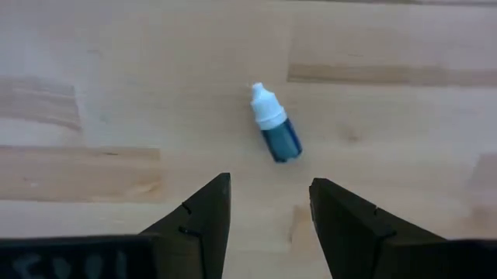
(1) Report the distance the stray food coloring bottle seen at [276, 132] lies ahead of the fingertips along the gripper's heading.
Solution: The stray food coloring bottle seen at [276, 132] is 0.042 metres ahead.
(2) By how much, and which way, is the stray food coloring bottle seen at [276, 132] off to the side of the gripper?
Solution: Around 0.004 metres to the right.
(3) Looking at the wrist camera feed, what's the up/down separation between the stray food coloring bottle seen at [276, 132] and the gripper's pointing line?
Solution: That's 0.011 metres up, gripper frame.
